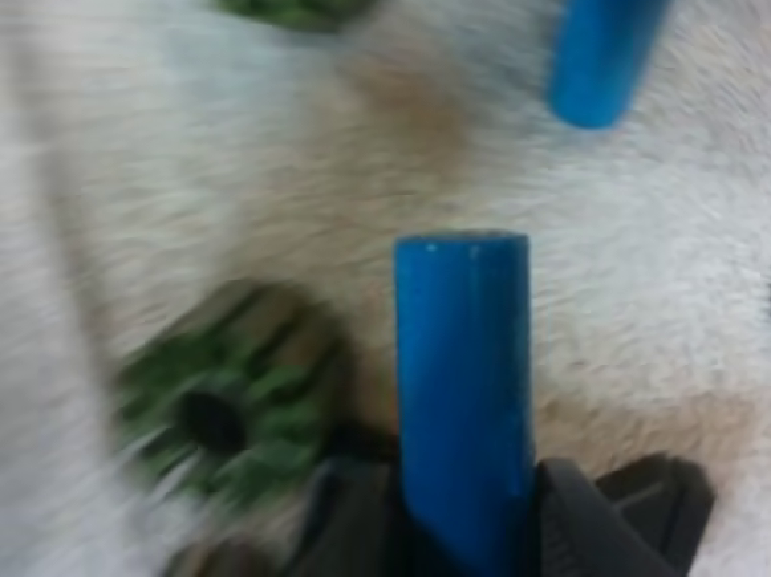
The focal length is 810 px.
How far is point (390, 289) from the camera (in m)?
0.188
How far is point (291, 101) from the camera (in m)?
0.176
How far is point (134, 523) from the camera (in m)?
0.210
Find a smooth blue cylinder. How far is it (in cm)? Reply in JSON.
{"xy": [463, 281], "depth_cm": 8.4}
